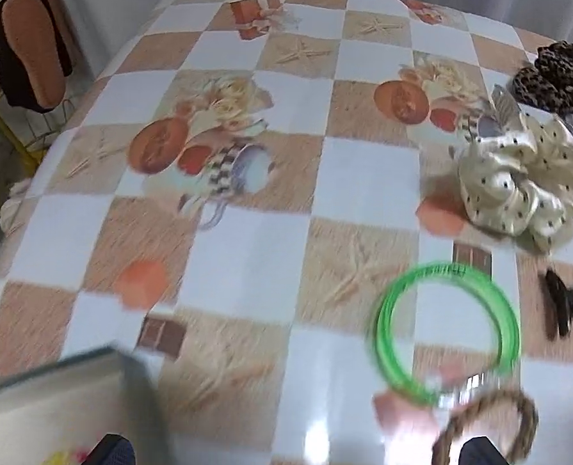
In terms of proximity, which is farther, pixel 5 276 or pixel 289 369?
pixel 5 276

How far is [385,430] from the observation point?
0.168 m

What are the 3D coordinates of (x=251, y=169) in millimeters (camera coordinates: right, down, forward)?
(-22, -41, 249)

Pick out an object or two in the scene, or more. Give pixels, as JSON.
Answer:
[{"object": "brown woven bracelet", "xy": [484, 426]}, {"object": "green bangle", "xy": [445, 324]}]

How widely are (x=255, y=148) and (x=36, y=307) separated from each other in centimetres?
17.2

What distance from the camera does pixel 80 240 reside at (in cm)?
22.7

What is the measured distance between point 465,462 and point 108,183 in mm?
254

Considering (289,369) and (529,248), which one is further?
(529,248)

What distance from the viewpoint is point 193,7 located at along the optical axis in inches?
14.80

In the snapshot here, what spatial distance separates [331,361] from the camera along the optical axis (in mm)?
187

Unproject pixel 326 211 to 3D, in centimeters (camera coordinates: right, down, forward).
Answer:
(2.3, -1.3, 23.1)

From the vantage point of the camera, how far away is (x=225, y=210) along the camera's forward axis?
0.234m

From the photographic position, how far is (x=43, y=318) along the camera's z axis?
0.202 m

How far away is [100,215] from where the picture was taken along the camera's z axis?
0.236m

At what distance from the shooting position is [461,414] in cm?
16.9

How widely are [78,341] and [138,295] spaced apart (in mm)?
44

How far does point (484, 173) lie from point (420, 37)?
8.33 inches

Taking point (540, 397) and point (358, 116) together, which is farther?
point (358, 116)
